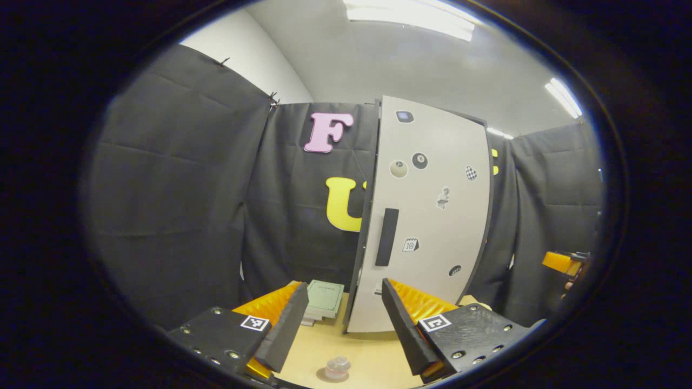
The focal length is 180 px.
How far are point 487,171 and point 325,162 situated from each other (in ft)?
2.80

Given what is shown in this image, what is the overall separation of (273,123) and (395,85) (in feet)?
6.67

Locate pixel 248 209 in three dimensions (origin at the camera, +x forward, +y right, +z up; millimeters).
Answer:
(991, -619, -85)

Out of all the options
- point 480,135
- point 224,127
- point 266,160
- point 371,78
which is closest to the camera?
point 480,135

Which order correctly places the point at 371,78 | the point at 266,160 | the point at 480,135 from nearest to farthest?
1. the point at 480,135
2. the point at 266,160
3. the point at 371,78

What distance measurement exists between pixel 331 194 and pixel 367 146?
0.40m

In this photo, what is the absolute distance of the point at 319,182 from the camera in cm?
100.0

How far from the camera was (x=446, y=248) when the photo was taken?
409mm

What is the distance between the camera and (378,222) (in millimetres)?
443

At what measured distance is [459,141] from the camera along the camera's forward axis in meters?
0.41

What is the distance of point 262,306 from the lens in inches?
3.38

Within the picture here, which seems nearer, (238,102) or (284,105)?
(238,102)

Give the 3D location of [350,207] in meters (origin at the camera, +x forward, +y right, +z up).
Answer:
(0.954, 0.033, -0.063)

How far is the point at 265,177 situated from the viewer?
1001mm

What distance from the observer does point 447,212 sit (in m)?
0.41

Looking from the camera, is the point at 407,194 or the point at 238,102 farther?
the point at 238,102

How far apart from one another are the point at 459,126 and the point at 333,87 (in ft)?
8.60

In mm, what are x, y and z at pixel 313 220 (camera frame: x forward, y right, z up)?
(973, -181, -147)

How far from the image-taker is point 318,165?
3.346 ft

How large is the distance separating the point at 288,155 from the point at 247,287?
1.13 m

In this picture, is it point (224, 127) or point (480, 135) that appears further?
point (224, 127)

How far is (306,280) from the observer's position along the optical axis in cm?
96.8

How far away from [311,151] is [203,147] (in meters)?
0.67
